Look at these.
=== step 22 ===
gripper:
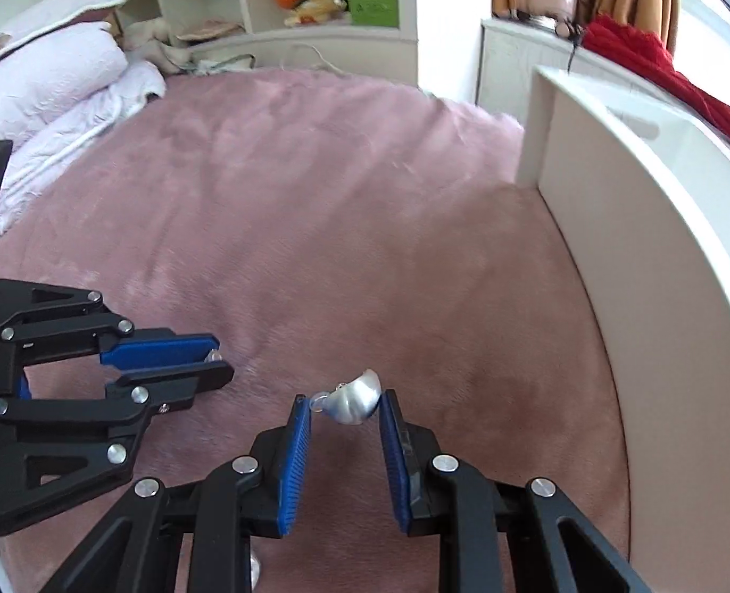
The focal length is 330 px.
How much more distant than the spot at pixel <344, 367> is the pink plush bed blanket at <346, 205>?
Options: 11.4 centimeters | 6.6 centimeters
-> 6.6 centimeters
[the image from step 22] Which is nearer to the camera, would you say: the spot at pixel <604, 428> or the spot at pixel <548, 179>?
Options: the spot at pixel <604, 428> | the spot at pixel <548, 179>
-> the spot at pixel <604, 428>
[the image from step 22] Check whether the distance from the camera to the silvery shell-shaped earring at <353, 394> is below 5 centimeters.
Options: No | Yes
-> No
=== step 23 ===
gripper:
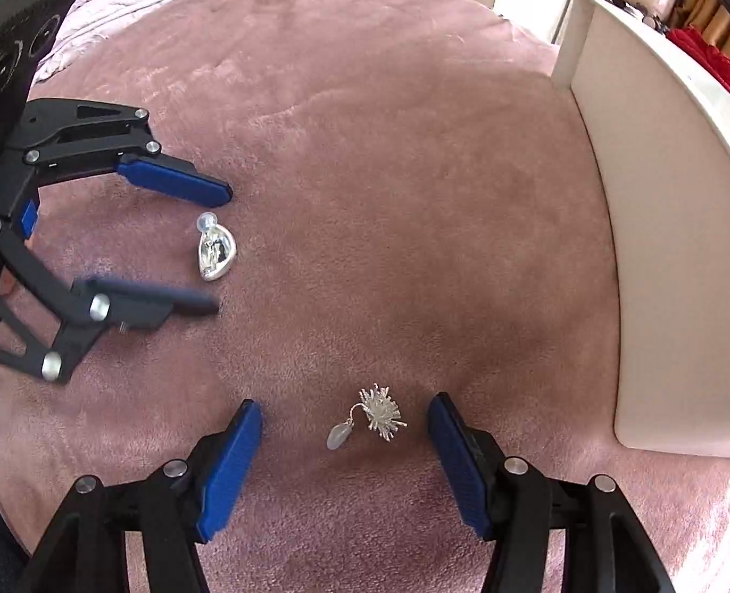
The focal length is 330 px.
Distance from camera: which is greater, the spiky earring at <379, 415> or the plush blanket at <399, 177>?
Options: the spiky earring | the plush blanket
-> the plush blanket
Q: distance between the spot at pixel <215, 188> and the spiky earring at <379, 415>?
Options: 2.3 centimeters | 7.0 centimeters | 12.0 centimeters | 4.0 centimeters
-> 12.0 centimeters
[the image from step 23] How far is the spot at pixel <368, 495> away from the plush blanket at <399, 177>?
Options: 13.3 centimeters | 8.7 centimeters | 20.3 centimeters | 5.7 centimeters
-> 13.3 centimeters
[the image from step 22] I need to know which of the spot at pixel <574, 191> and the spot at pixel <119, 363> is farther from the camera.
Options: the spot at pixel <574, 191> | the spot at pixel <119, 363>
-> the spot at pixel <574, 191>
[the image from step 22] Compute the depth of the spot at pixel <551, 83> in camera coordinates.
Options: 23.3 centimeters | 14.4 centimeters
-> 14.4 centimeters
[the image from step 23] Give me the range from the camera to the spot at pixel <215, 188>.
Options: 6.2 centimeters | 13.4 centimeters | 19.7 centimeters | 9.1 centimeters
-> 13.4 centimeters
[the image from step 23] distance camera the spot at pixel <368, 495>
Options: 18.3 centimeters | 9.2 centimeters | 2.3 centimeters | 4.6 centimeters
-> 9.2 centimeters
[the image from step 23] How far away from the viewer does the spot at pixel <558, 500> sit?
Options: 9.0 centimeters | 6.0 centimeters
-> 6.0 centimeters
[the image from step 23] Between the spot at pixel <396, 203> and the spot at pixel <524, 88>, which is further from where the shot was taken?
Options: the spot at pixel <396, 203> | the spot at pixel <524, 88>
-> the spot at pixel <524, 88>
